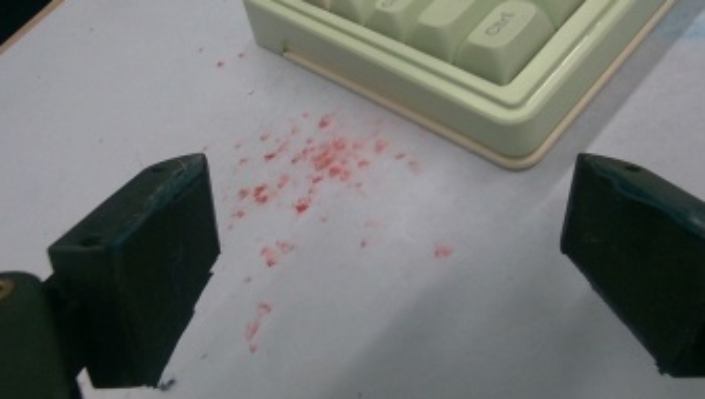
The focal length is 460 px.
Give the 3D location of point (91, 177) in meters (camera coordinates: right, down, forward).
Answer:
(-0.122, -0.010, 0.217)

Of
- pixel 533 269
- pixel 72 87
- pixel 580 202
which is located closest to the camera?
pixel 580 202

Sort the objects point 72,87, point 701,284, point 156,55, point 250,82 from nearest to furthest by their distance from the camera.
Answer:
1. point 701,284
2. point 250,82
3. point 156,55
4. point 72,87

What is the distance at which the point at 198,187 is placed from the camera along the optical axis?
9.5 cm

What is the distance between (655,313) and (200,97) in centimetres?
19.8

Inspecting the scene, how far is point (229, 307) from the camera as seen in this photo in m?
0.144

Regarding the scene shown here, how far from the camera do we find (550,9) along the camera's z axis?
0.122 m

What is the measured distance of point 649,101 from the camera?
124 mm

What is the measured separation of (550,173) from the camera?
125 millimetres

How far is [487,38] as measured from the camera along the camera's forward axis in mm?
120

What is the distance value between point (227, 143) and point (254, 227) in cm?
4.7

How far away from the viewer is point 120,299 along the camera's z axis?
0.070 m

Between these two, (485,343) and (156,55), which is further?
(156,55)

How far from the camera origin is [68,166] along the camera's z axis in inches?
9.05

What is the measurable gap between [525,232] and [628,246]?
3.9 centimetres

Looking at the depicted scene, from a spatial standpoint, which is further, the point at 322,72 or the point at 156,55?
the point at 156,55

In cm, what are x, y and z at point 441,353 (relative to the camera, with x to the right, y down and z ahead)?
(2.2, 3.8, 11.1)

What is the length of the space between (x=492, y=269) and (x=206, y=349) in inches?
3.48

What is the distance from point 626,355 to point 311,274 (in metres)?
0.085

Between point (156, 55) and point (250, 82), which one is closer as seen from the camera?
point (250, 82)

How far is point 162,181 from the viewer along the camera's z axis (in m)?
0.089

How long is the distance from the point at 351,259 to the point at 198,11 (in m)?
0.197

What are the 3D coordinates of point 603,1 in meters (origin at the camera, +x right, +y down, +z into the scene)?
(0.068, -0.053, 0.121)
